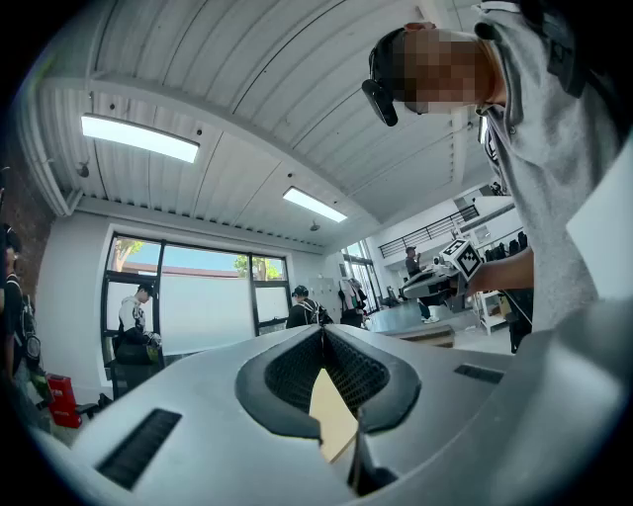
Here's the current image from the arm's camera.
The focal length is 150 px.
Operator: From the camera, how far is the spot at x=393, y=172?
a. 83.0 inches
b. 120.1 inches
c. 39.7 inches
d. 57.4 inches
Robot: a
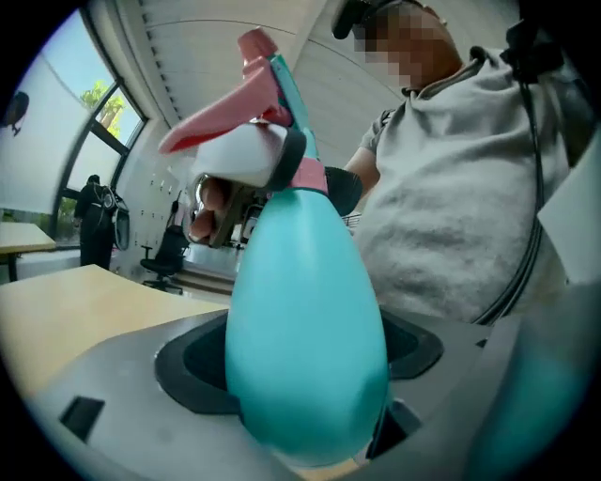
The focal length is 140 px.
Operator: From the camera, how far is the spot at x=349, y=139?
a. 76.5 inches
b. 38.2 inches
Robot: a
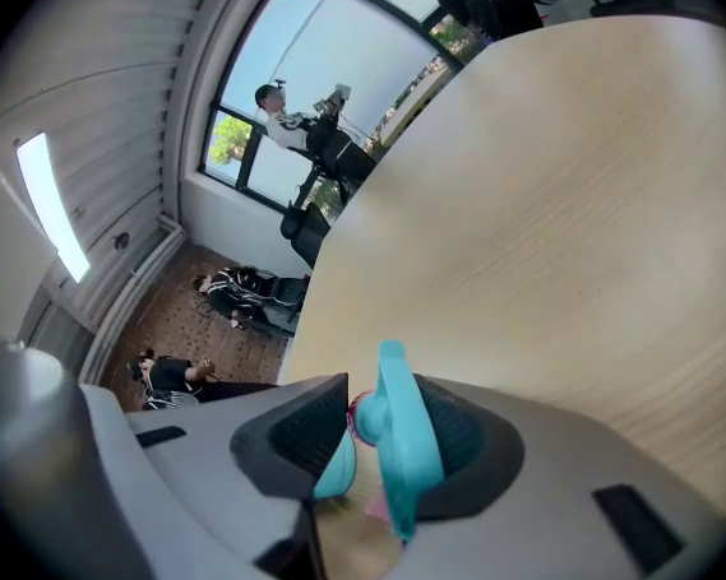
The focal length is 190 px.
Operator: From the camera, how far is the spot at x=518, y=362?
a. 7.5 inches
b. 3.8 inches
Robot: b
